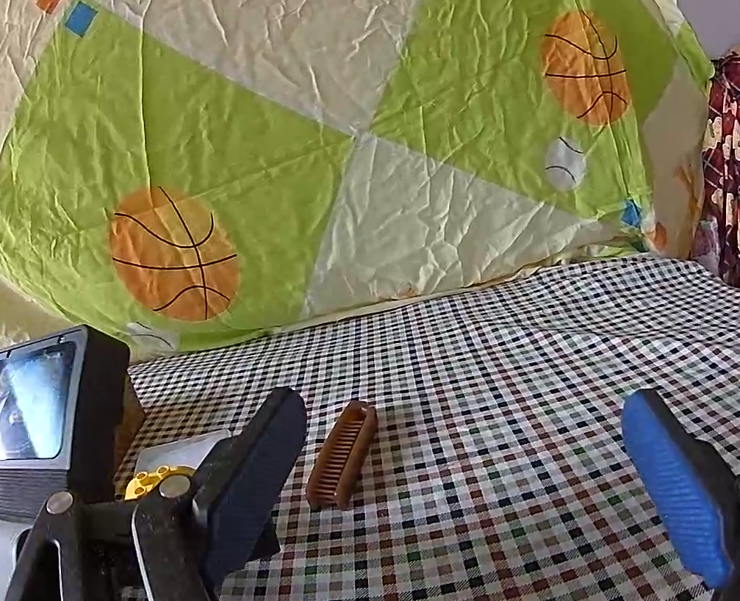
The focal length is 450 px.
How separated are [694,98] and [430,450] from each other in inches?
26.68

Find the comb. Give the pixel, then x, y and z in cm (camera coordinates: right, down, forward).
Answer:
(344, 453), at (-1.9, 9.9, 28.3)

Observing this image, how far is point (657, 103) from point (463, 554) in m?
0.652

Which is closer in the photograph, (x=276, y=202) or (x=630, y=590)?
(x=630, y=590)

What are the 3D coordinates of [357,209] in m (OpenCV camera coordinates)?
(-0.015, -0.100, 0.496)

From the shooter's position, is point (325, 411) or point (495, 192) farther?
point (495, 192)

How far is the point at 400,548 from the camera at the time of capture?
21.0 cm

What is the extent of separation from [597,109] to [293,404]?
55.6 centimetres

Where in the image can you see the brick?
(151,480)

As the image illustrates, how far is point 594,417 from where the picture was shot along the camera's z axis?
0.877 feet

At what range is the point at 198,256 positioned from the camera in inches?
19.04

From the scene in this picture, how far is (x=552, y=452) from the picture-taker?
24.9cm

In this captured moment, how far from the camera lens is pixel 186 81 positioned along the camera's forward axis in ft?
1.412

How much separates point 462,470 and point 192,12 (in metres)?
0.522

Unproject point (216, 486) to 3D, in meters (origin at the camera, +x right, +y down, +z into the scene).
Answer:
(-0.031, 0.035, 0.079)

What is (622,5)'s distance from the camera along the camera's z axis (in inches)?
18.25

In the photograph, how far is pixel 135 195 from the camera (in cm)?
45.4

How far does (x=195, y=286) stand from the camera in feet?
1.612

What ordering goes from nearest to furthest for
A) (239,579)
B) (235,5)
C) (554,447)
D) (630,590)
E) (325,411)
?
(630,590), (239,579), (554,447), (325,411), (235,5)
